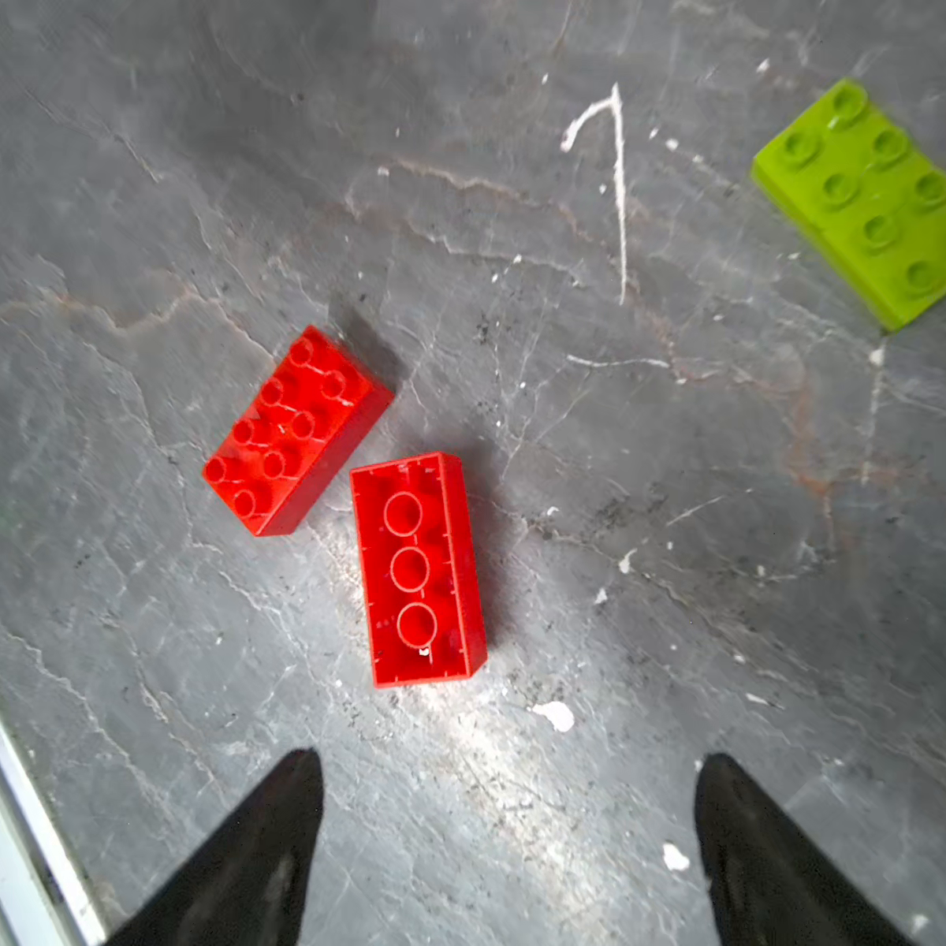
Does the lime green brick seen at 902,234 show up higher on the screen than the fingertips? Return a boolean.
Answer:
true
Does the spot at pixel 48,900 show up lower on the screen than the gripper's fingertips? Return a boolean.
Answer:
true
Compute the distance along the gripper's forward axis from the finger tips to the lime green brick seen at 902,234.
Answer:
97 millimeters
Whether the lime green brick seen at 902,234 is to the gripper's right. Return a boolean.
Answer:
true
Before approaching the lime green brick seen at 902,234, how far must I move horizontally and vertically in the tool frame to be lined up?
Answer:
111 millimeters right, 77 millimeters up
